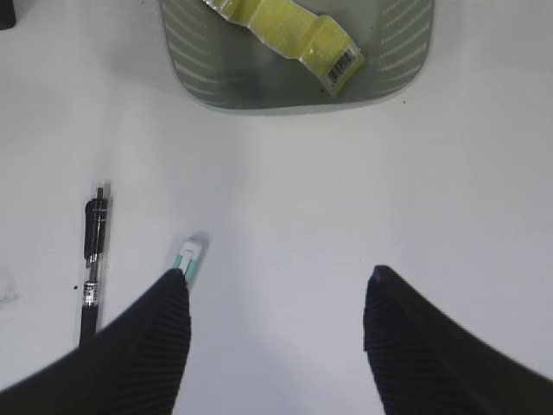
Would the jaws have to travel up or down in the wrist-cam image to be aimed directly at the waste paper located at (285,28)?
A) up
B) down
A) up
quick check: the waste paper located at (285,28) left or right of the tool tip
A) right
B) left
A) right
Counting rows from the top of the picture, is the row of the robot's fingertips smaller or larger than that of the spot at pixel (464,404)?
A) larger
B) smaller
B) smaller
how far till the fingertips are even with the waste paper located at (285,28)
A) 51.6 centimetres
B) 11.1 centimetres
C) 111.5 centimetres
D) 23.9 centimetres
D) 23.9 centimetres
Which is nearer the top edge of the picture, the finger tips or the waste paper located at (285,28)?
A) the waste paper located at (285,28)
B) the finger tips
A) the waste paper located at (285,28)
